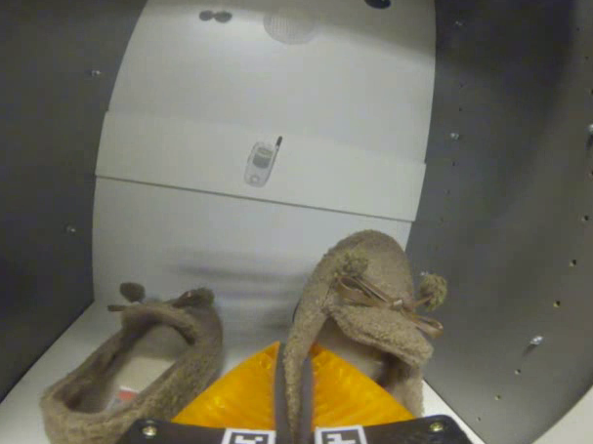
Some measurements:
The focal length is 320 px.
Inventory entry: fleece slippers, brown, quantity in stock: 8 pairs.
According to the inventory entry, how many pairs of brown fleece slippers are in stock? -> The inventory entry states that 8 pairs are in stock.
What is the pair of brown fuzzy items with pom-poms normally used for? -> Keeping feet warm indoors
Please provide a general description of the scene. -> A pair of fuzzy brown slippers with pom-poms rests on a white surface between dark grey side walls. Behind them is a white panel bearing printed images, including one of a mobile phone with an antenna. Orange gripper fingers extend into view from the bottom, at the slipper on the right.
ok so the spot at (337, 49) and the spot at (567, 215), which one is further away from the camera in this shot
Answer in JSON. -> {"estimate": "spot at (337, 49)"}
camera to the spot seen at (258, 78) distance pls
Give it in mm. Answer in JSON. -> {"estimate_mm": 291}
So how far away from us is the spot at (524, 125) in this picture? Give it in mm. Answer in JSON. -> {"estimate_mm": 187}
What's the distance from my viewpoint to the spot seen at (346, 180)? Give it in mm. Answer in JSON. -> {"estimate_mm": 322}
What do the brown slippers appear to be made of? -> The slippers appear to be made of a soft, fuzzy, fleece-like fabric.
